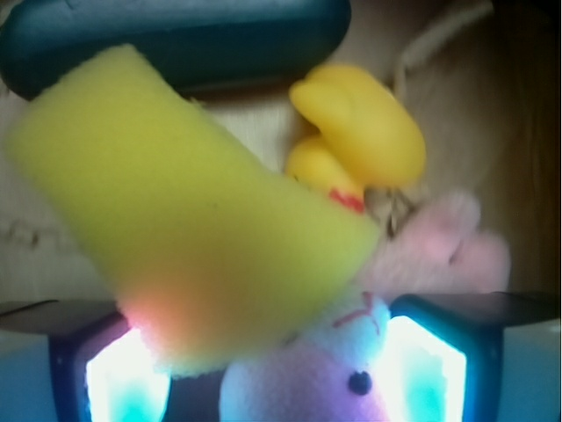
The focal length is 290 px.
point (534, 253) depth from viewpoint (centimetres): 8
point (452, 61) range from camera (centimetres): 8
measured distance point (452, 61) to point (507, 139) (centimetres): 3
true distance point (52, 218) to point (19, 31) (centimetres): 5
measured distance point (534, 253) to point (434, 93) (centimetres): 6
